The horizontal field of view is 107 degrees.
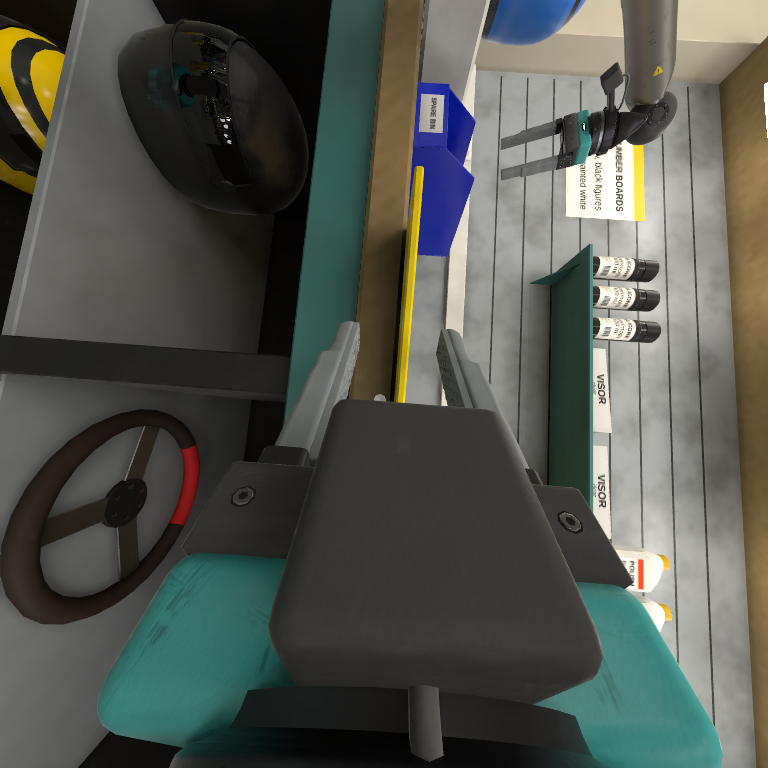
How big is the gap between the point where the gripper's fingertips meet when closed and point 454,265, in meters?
0.92

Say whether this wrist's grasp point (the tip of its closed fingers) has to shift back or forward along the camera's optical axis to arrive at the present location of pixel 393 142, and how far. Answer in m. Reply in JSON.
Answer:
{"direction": "forward", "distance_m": 0.102}

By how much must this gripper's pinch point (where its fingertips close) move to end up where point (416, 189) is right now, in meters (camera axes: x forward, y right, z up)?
(0.009, 0.012, 0.095)

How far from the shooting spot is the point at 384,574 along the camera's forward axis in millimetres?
28

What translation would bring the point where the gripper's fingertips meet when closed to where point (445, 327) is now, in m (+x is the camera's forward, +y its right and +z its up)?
(0.781, 0.200, 0.164)

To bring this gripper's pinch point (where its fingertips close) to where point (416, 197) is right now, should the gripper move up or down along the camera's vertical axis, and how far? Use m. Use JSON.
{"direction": "up", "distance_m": 0.090}

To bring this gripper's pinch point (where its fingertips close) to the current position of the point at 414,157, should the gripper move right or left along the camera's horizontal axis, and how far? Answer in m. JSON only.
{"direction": "right", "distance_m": 0.047}

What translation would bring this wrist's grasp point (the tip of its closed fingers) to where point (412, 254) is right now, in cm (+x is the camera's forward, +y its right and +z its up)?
(1.3, 0.9, 5.6)

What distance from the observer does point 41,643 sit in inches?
14.80

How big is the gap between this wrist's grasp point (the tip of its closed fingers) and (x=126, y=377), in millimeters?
299

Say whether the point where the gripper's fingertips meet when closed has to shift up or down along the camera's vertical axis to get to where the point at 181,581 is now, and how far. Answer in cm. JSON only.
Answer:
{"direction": "down", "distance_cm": 5.8}

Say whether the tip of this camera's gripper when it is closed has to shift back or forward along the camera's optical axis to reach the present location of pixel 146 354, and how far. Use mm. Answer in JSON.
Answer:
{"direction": "forward", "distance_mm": 123}

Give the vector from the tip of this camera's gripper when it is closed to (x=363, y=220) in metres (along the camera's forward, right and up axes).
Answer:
(0.110, -0.029, 0.134)

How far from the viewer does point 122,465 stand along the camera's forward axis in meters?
0.47

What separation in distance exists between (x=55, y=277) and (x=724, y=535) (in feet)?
5.60

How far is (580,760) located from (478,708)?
13 millimetres

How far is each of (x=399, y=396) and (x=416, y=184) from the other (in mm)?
135

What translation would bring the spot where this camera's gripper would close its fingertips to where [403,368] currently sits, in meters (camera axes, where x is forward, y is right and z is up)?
(0.021, 0.004, -0.017)

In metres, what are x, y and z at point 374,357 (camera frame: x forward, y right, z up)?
(0.246, -0.008, 0.023)

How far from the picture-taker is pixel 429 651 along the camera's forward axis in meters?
0.02
